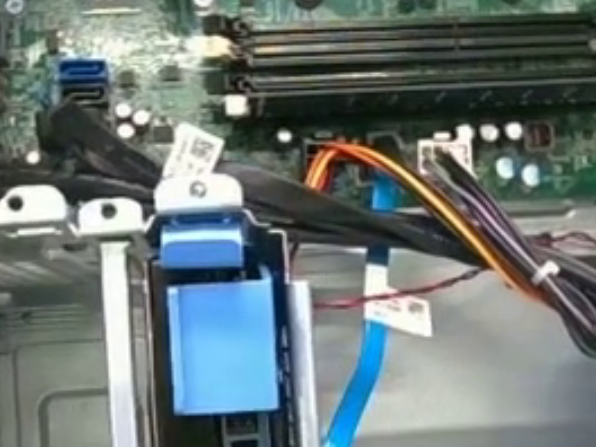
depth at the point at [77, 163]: 11.0 inches
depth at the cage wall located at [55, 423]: 12.6 inches
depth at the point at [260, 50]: 12.6 inches
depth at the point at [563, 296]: 10.6 inches
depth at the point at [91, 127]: 10.4 inches
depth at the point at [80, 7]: 12.8 inches
